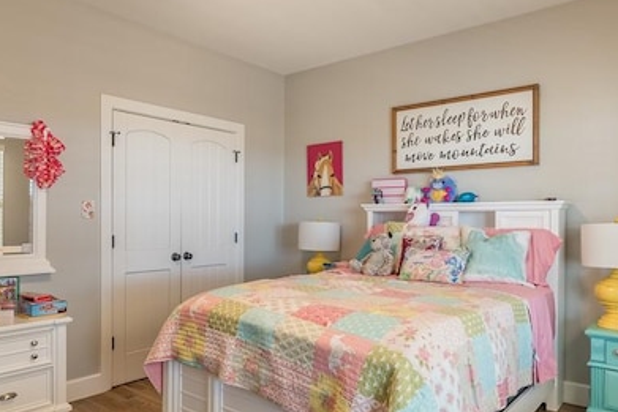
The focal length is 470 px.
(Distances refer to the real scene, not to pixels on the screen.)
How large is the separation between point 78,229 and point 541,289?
297 centimetres

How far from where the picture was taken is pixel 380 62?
419 centimetres

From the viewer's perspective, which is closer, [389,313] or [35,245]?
[389,313]

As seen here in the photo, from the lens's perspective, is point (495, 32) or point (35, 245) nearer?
point (35, 245)

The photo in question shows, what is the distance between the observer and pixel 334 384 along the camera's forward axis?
65.7 inches

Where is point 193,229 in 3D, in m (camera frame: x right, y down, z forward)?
(-0.97, 0.20, 3.93)

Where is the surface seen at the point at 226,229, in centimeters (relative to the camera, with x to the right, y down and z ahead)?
(-74, 22, 421)

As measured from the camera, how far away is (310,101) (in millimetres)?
4662

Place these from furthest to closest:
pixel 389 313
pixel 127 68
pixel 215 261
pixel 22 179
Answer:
pixel 215 261, pixel 127 68, pixel 22 179, pixel 389 313

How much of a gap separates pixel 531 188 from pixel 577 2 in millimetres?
1252

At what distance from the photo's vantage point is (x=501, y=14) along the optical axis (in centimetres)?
345

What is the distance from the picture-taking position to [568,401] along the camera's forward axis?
3170 mm

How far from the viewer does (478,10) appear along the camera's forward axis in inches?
133

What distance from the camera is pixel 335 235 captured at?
167 inches

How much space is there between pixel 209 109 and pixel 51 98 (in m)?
1.32

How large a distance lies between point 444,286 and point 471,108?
1.59 metres

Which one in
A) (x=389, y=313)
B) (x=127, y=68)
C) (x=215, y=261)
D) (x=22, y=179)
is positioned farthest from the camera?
(x=215, y=261)

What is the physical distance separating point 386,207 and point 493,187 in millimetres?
819

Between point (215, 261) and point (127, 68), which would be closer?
point (127, 68)

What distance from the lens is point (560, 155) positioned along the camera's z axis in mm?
3300

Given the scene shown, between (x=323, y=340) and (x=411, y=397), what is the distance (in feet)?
1.27

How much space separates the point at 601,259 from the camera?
2687 millimetres

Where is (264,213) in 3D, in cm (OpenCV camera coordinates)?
(-44, 8, 461)
